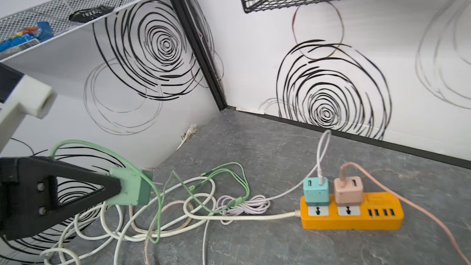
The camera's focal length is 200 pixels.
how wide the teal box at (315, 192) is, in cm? 3.9
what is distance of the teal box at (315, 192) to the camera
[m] 0.336
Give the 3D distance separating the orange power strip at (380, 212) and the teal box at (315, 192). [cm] 10.6
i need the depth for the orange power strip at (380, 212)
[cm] 32.6
